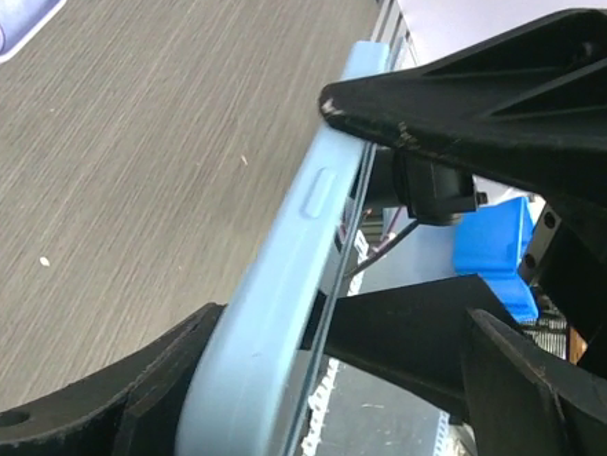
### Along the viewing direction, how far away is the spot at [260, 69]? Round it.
The spot at [260, 69] sits about 18 inches away.

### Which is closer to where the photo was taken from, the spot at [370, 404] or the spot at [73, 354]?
The spot at [73, 354].

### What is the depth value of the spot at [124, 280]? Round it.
Looks like 13 inches.

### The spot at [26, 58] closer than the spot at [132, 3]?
Yes.

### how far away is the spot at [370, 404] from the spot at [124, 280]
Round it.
I get 15 inches.

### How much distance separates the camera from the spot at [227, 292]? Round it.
16 inches from the camera.

